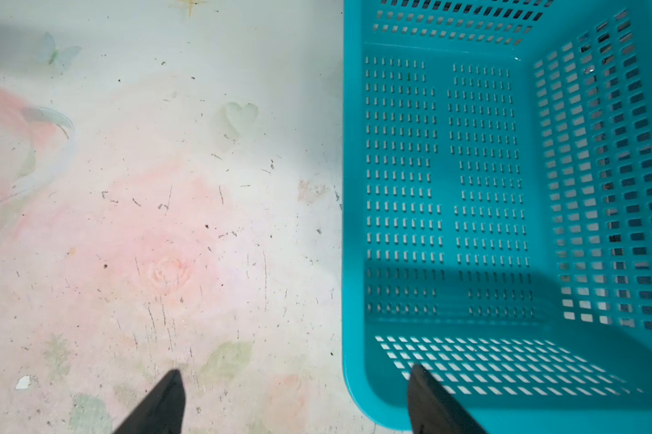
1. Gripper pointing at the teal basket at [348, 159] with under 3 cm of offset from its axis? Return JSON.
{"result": false}
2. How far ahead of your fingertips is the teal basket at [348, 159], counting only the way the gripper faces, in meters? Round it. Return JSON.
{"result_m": 0.13}
